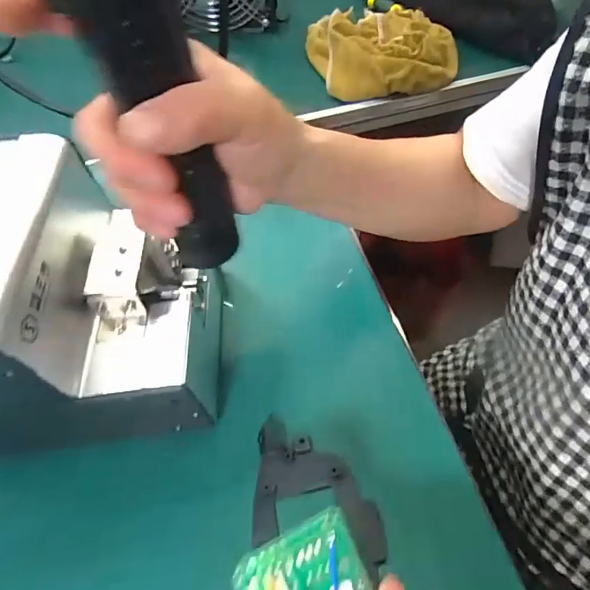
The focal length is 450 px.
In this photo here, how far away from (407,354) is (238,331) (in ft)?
0.408

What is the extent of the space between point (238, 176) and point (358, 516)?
0.204 m

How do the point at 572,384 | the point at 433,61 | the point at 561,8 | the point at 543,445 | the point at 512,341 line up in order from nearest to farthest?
1. the point at 572,384
2. the point at 543,445
3. the point at 512,341
4. the point at 433,61
5. the point at 561,8

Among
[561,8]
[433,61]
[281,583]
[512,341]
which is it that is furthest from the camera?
[561,8]

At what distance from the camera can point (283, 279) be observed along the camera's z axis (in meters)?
0.352

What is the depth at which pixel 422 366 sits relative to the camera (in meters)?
0.529

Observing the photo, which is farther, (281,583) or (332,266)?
(332,266)

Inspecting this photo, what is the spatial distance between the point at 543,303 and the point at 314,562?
198mm

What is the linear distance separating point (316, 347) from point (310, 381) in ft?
0.082

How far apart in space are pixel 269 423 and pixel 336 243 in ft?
0.453

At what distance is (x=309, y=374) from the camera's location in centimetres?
33.7

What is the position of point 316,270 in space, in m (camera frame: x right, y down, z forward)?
(0.019, -0.021, 0.353)

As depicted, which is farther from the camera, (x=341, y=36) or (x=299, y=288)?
(x=341, y=36)

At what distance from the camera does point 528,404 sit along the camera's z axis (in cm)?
30.6

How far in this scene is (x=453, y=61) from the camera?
1.525 ft

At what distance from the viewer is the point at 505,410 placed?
0.334 meters

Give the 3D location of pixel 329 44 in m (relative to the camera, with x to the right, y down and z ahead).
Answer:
(0.039, -0.283, 0.469)

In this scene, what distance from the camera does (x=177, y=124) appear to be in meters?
0.157

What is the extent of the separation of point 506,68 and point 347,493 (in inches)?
19.37

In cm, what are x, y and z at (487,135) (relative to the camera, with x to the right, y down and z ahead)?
(12.7, -10.5, 27.0)

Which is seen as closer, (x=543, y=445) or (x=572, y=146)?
(x=572, y=146)

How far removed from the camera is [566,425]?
0.267 m

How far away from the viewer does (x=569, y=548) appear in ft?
1.008
